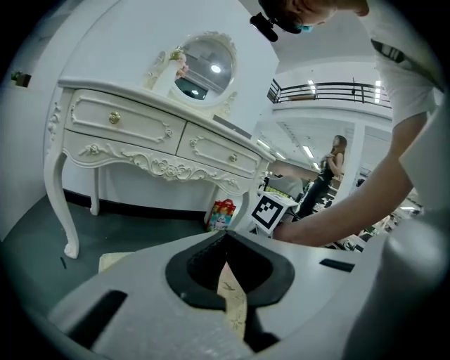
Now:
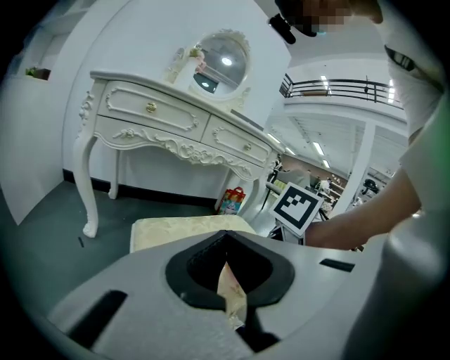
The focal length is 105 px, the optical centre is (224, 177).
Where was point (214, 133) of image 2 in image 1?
[192, 144]
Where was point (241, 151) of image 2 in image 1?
[226, 163]
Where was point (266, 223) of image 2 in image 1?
hidden
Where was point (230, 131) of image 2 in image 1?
[211, 141]
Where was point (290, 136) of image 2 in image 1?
[279, 141]
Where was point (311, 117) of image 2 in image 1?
[299, 121]
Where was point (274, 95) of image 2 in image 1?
[262, 101]
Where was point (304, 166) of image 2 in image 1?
[295, 169]
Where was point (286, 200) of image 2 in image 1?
moved
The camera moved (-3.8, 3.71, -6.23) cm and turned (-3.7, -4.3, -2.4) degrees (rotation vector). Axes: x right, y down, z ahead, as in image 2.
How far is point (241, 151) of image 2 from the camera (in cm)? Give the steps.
Same point in image 1: (226, 163)
Lens distortion: small
With the camera's turn undone = (226, 163) rotated by (3.7, 4.3, 2.4) degrees = (235, 156)
Shift in x = 235 - 241 = -6 px, too small to triangulate
Depth by eye ≈ 47.0 cm
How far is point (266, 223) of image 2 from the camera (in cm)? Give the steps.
Same point in image 1: hidden, so can't triangulate
Depth by eye ≈ 133.5 cm
